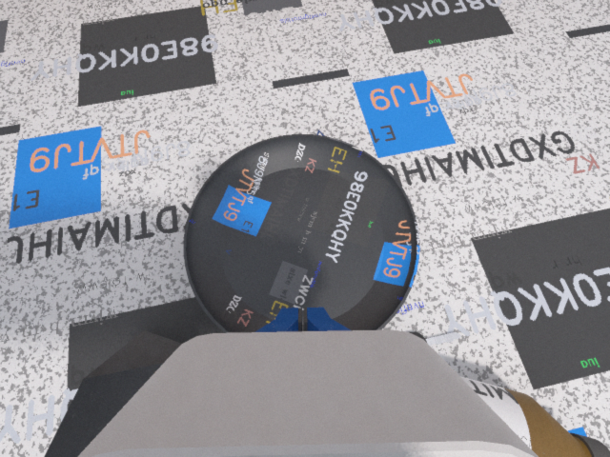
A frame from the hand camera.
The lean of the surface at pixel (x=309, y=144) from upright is 45°.
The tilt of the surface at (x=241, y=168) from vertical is 53°.
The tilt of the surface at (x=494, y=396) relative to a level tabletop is 54°.
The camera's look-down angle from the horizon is 71°.
